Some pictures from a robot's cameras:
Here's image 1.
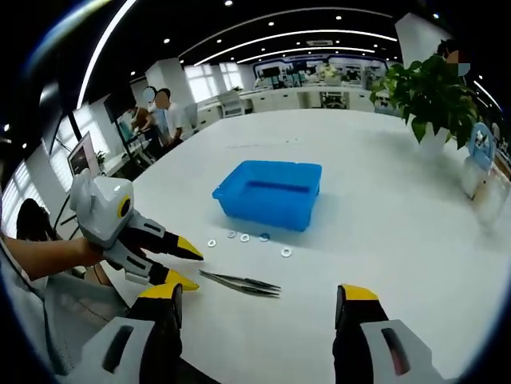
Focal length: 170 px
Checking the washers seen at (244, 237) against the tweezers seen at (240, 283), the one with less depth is the tweezers.
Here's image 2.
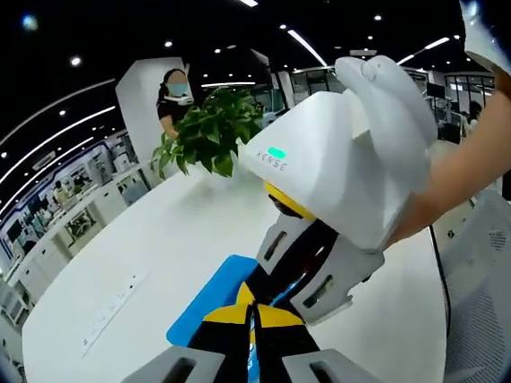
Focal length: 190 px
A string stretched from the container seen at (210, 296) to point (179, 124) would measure 19.9 inches.
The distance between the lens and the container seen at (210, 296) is 9.4 inches.
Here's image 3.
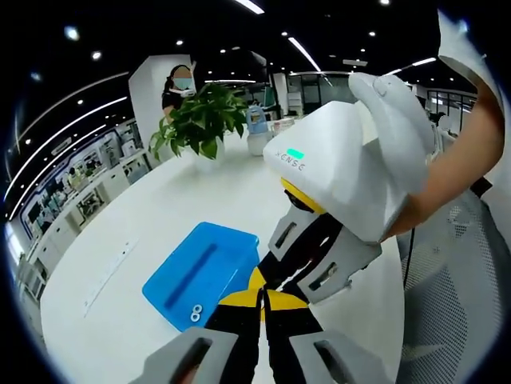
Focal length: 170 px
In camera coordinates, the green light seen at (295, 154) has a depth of 2.6 inches.
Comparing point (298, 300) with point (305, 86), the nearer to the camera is point (298, 300).
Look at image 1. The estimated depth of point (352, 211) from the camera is 10.2 inches.
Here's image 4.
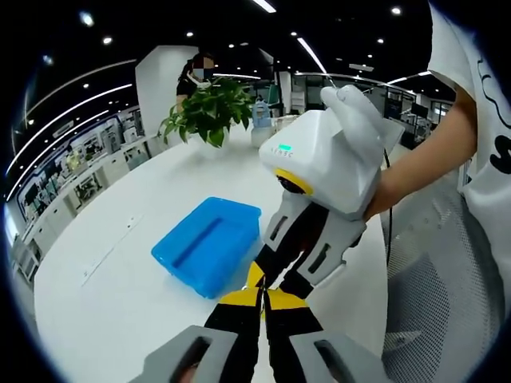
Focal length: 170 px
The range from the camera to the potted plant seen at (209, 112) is 18.6 inches.
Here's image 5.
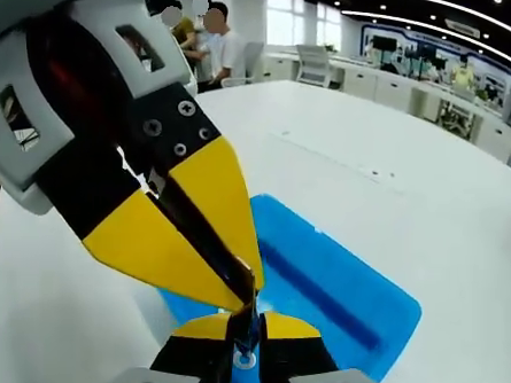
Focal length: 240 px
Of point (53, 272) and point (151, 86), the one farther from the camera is point (53, 272).
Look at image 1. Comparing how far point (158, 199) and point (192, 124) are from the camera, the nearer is point (158, 199).
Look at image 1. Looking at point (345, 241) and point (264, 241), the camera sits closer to point (345, 241).
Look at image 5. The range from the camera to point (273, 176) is 14.0 inches.
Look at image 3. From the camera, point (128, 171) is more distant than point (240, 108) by 91.7 inches.
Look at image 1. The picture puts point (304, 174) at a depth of 12.1 inches.
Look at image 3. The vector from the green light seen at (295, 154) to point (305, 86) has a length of 234.2 inches.
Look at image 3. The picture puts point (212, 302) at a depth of 8.4 inches.
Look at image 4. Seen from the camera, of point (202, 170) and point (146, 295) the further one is point (202, 170).
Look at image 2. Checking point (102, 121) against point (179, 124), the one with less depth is point (179, 124).
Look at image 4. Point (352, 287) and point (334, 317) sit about 2.2 inches from each other.
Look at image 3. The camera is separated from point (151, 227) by 15.5 inches.
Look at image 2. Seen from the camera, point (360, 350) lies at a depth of 5.5 inches.
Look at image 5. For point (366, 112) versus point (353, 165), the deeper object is point (366, 112).
